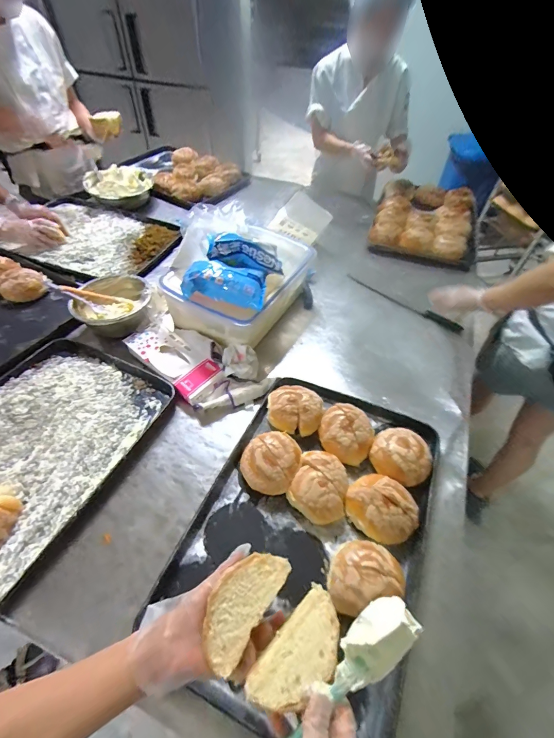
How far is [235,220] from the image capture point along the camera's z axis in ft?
3.33

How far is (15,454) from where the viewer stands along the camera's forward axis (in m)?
0.71

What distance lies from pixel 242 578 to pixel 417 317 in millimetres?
892

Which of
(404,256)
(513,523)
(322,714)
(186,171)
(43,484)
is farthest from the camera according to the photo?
(186,171)

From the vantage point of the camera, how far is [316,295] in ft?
3.62

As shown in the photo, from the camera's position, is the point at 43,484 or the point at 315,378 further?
the point at 315,378

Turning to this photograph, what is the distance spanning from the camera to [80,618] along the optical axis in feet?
1.83

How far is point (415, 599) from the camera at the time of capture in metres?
0.56

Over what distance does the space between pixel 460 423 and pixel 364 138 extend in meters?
1.34

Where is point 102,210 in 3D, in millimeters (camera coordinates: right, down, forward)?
(-672, -608, 1335)

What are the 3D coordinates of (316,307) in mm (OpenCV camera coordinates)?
(122, -189, 1066)

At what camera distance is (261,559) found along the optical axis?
1.406 feet

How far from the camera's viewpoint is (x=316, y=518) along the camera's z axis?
0.66 meters

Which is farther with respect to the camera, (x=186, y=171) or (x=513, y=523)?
(x=186, y=171)

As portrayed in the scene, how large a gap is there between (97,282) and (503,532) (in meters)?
1.66

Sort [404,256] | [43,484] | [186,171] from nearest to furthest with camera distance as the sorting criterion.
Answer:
[43,484] < [404,256] < [186,171]

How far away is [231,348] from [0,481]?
0.54 m

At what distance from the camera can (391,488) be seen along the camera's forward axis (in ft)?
2.14

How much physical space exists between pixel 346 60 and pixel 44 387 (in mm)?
1649

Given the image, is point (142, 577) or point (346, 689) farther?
point (142, 577)

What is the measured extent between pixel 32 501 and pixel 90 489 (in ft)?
0.35

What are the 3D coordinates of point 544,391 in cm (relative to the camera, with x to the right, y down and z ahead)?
(79.1, 6.8, 102.8)

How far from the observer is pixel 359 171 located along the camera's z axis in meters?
1.54
